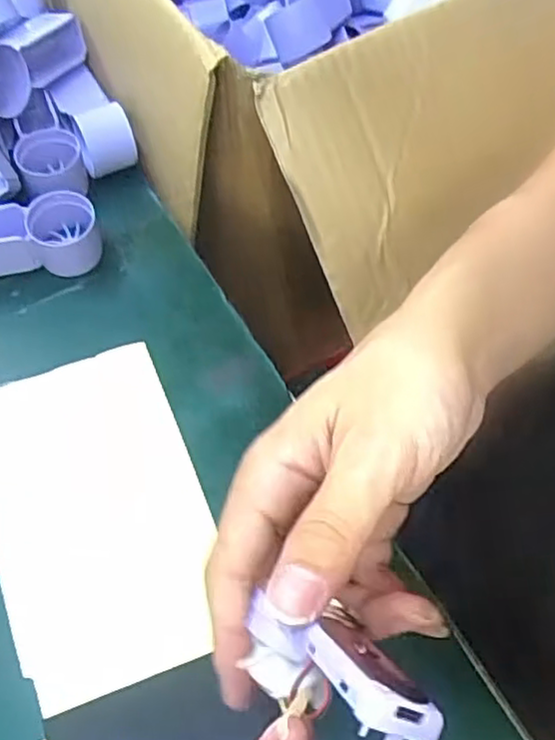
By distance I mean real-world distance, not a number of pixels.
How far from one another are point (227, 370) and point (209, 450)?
0.154 feet

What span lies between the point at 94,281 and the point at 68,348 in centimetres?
4.7

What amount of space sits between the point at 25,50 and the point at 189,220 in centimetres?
14.2

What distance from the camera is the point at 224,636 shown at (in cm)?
23.9

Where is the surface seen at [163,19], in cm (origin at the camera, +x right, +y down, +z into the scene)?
(-5.9, -18.0, 36.8)

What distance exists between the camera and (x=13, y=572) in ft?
1.07

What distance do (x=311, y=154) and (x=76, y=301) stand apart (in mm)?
161

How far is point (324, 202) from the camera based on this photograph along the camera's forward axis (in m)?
0.37

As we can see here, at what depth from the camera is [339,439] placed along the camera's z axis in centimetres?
23.4

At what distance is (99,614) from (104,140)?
287mm

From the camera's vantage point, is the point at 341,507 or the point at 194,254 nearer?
the point at 341,507

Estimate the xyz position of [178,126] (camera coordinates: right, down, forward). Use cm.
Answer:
(-5.7, -13.9, 40.5)

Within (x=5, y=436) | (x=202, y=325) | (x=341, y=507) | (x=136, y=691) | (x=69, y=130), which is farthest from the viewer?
(x=69, y=130)

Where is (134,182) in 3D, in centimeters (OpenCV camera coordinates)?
(-9.3, -12.1, 45.4)

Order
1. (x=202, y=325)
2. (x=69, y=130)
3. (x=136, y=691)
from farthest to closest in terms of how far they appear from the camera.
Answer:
(x=69, y=130), (x=202, y=325), (x=136, y=691)

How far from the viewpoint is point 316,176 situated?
361 mm

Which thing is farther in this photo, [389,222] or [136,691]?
[389,222]

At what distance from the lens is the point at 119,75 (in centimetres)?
43.9

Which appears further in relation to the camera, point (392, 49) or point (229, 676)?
point (392, 49)

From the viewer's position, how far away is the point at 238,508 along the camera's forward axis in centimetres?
24.8

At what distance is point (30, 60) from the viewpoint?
44.2 centimetres

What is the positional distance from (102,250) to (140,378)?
0.09m

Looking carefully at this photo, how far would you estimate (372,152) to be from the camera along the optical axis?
1.205ft
